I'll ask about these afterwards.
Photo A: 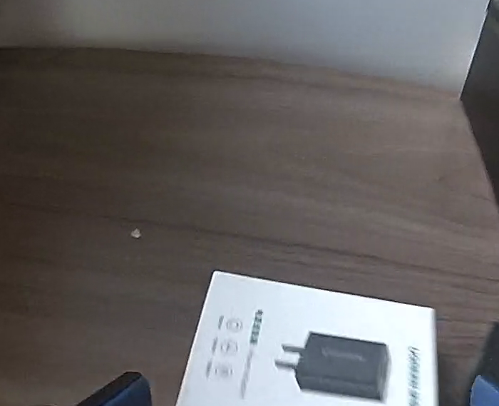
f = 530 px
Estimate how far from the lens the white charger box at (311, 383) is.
5.8 in
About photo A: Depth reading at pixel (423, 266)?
8.6 in
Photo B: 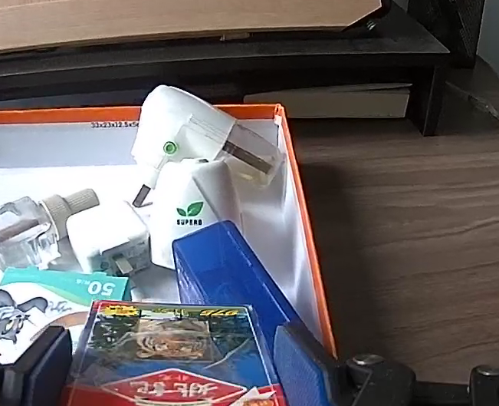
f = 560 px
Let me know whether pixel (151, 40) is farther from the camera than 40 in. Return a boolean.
false
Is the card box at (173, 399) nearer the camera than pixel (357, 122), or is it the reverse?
the card box at (173, 399)
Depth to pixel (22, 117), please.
15.3 in
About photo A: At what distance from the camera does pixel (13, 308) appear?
7.6 in
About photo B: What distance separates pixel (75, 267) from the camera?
13.0 in
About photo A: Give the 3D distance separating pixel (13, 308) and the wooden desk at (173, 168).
4.1 in
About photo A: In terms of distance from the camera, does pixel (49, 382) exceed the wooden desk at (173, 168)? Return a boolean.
false
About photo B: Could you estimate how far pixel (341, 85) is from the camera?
17.9 in
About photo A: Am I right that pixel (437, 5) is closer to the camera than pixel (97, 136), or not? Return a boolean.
false
